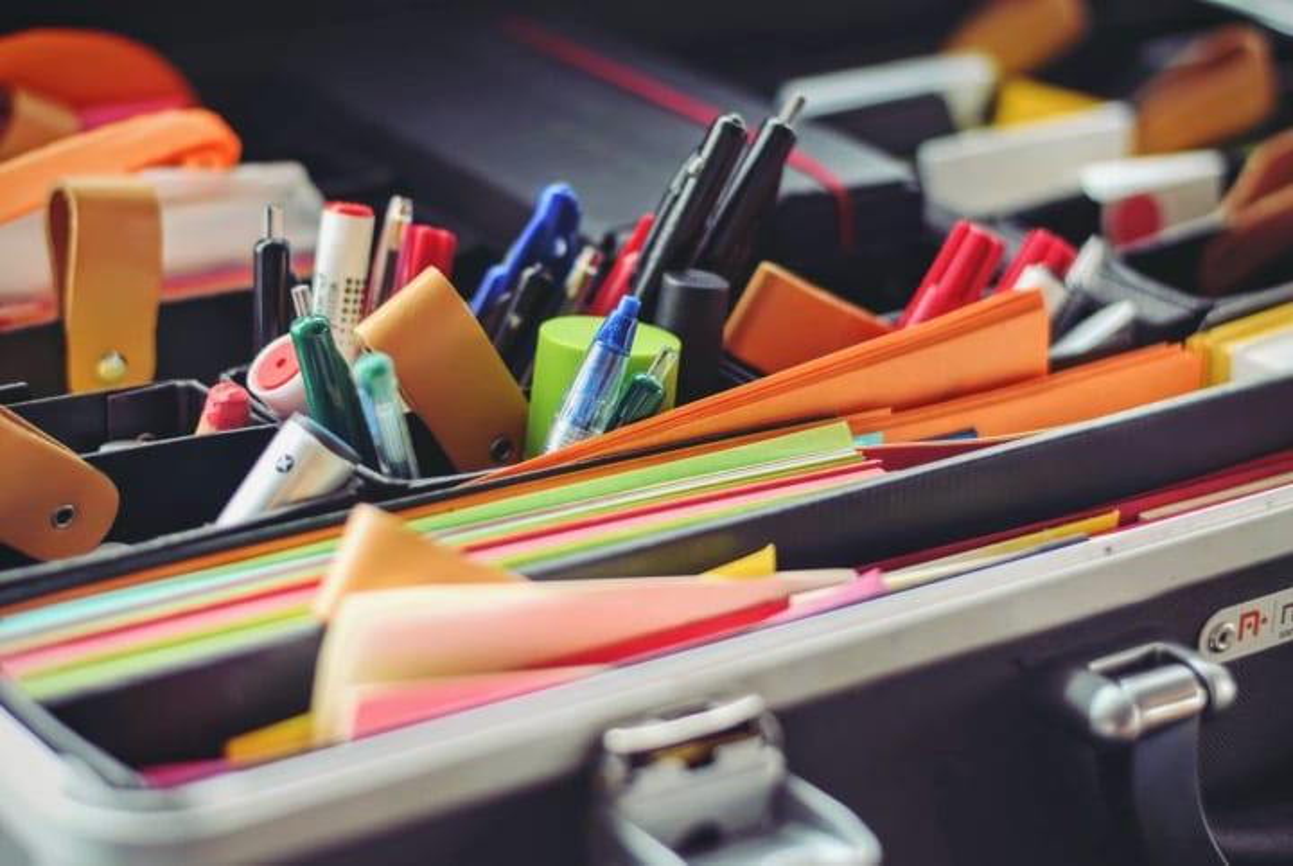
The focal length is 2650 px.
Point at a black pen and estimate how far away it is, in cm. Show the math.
Pixel: (688, 205)
Endpoints: (640, 299), (737, 115)
Apparent span = √((737 - 640)² + (299 - 115)²) = 208 px
Physical span ≈ 7.1 cm
Distance = focal length × physical span / apparent span = 2650 × 7.1 / 208 = 90.5 cm
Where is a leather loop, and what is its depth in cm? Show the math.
Pixel: (106, 279)
Endpoints: (101, 178), (112, 387)
Apparent span = √((112 - 101)² + (387 - 178)²) = 209 px
Physical span ≈ 7.3 cm
Distance = focal length × physical span / apparent span = 2650 × 7.3 / 209 = 92.6 cm
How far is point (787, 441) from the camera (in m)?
0.858
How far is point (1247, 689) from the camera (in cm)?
87.3
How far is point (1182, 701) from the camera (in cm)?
78.4
